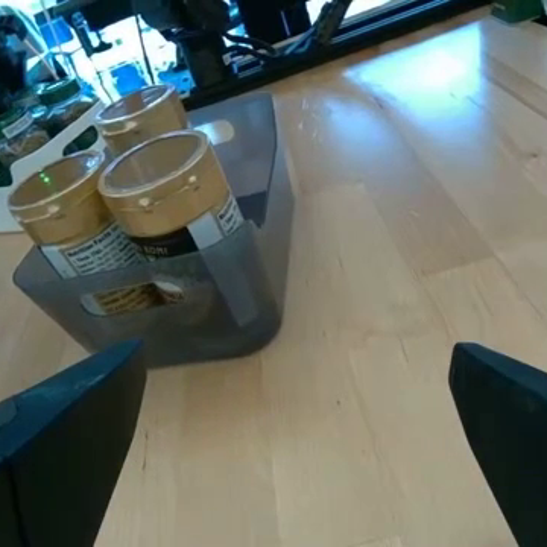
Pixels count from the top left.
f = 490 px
range to the tan-lidded jars seen at (163, 181) from gripper tips: 13 centimetres
